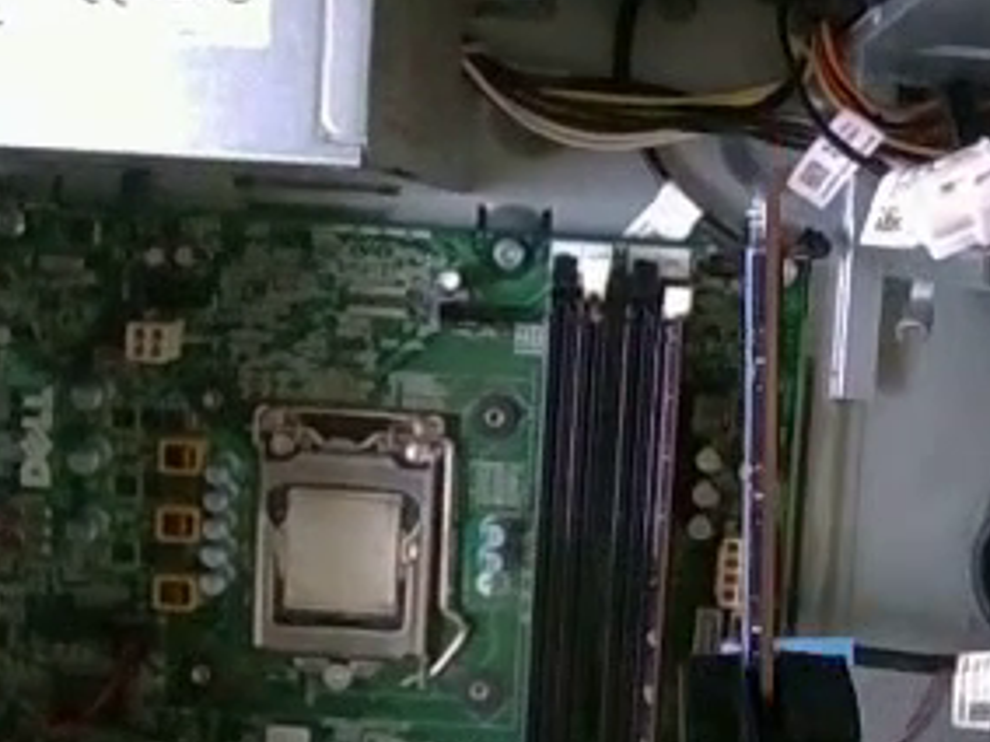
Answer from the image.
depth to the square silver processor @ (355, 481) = 36.6 cm
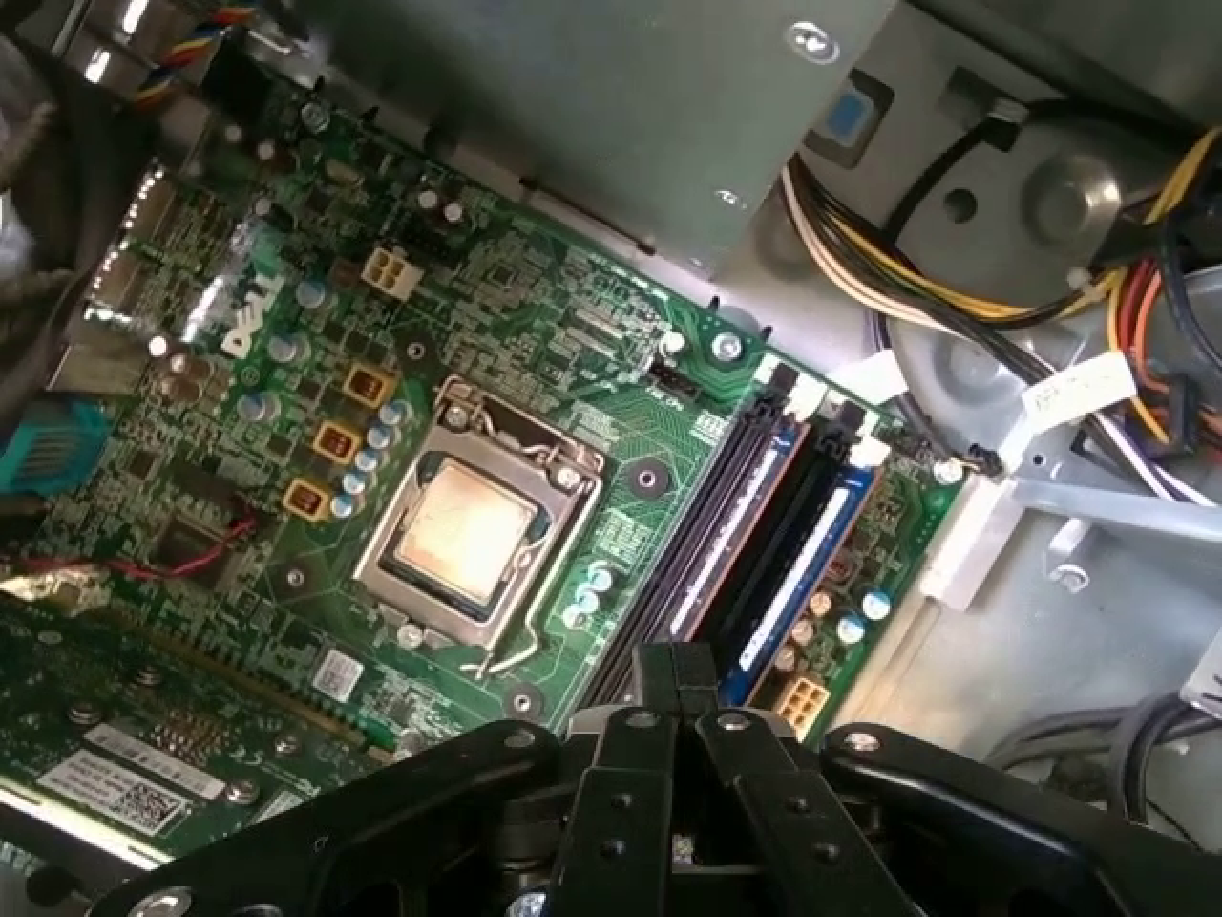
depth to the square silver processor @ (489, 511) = 21.2 cm
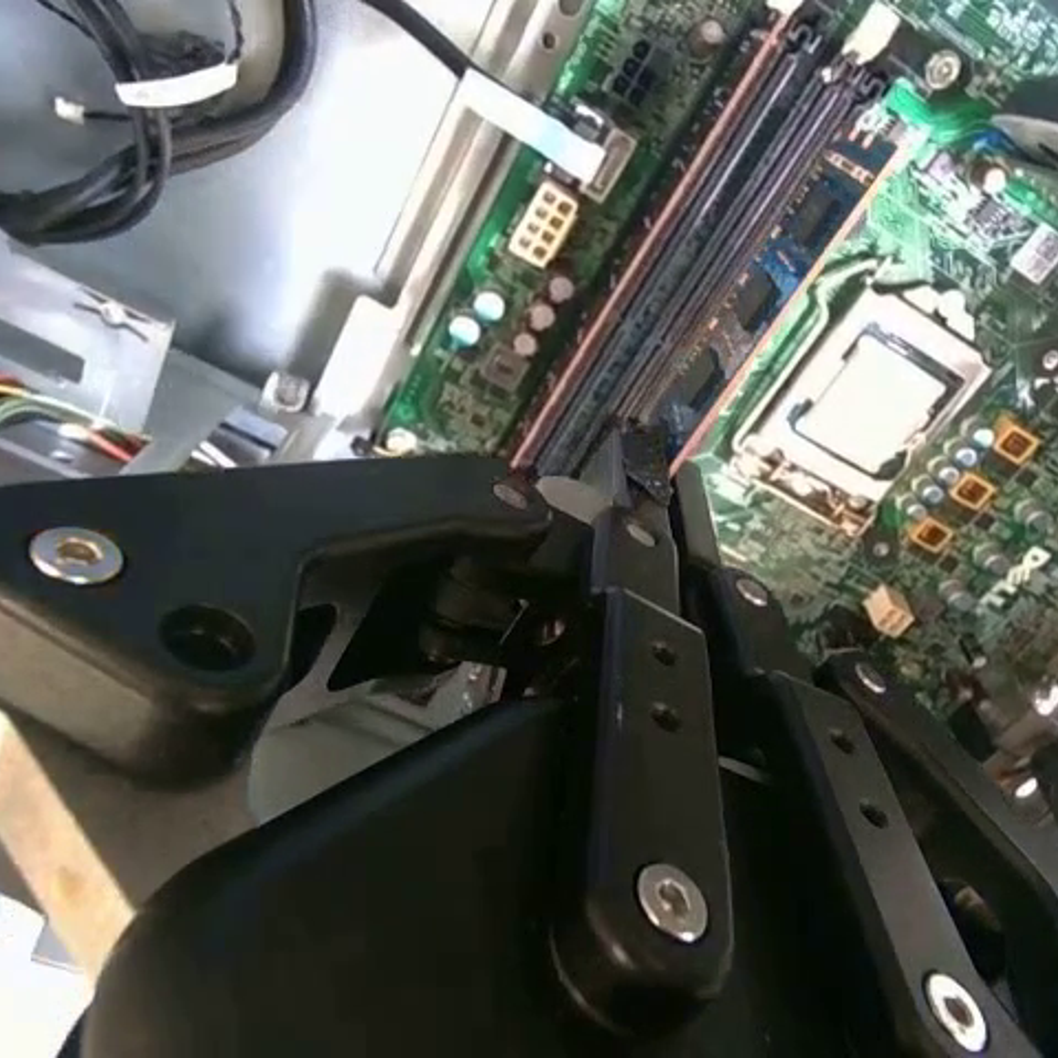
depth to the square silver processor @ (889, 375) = 24.4 cm
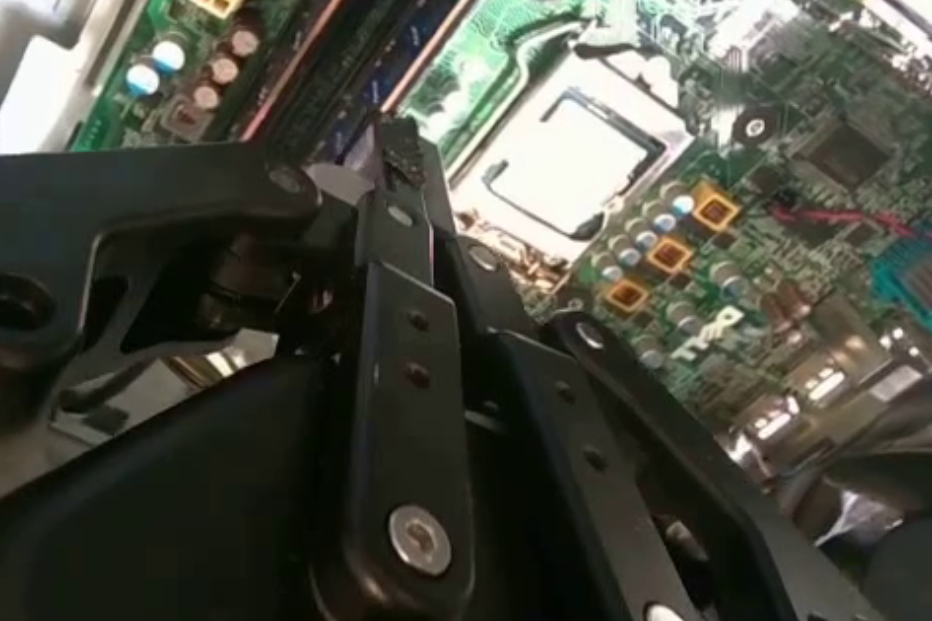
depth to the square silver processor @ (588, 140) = 21.2 cm
